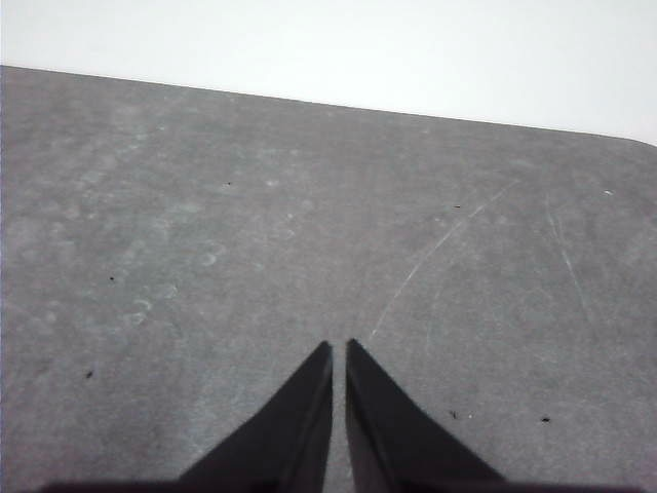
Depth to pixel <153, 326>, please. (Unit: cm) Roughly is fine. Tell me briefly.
28 cm, roughly.

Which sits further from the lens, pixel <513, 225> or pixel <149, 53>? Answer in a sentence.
I'd go with pixel <149, 53>.

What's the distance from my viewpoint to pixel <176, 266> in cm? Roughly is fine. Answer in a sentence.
That's 33 cm.

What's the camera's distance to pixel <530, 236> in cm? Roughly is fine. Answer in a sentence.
Its depth is about 43 cm.

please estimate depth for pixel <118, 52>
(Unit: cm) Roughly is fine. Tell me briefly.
Around 65 cm.

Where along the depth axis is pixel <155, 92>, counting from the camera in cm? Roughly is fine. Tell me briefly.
About 64 cm from the camera.

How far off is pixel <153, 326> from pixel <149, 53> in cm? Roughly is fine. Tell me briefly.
Just about 51 cm.

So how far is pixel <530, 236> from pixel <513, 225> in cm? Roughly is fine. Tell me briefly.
Just about 2 cm.

